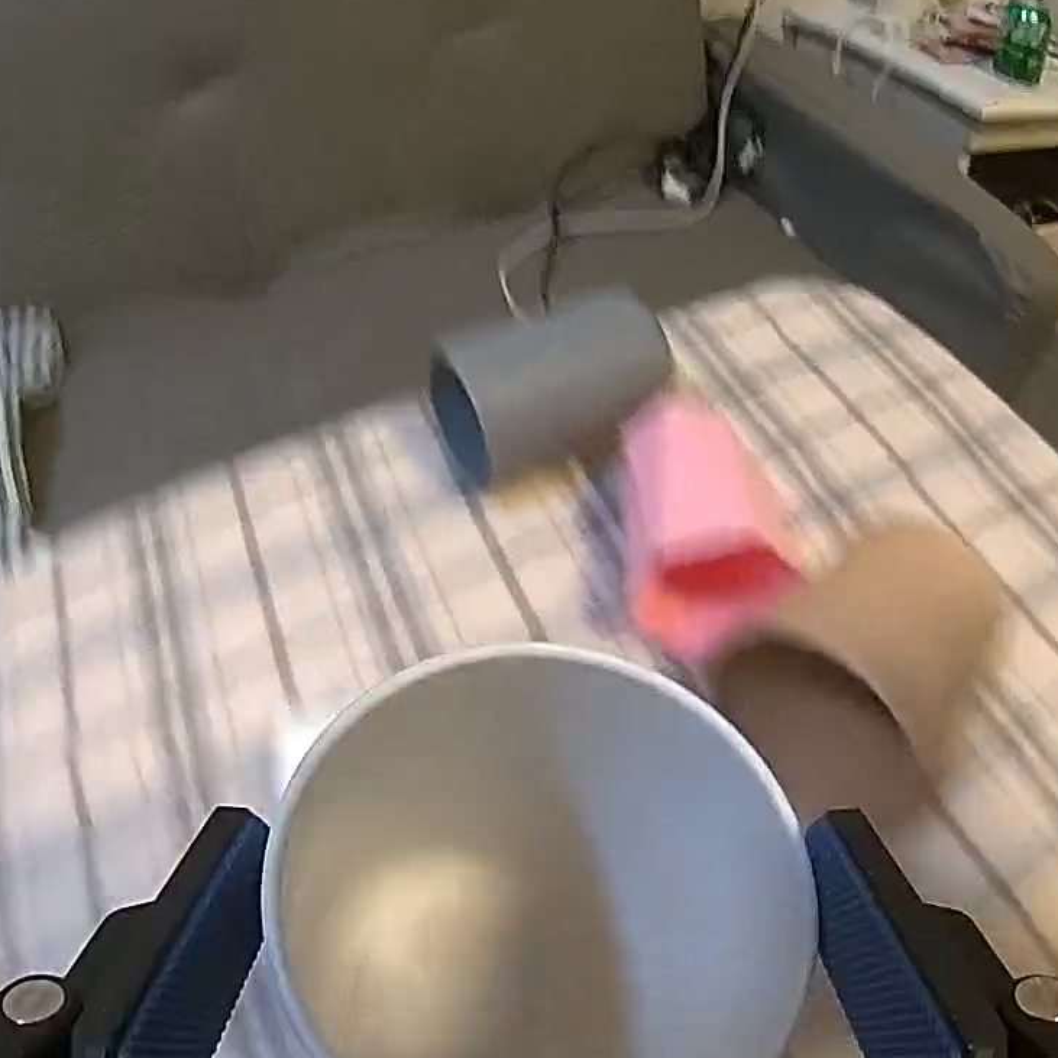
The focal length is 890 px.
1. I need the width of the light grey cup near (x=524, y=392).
6.3 cm
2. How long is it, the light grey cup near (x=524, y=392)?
11.5 cm
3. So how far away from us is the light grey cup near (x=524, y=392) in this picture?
36.6 cm
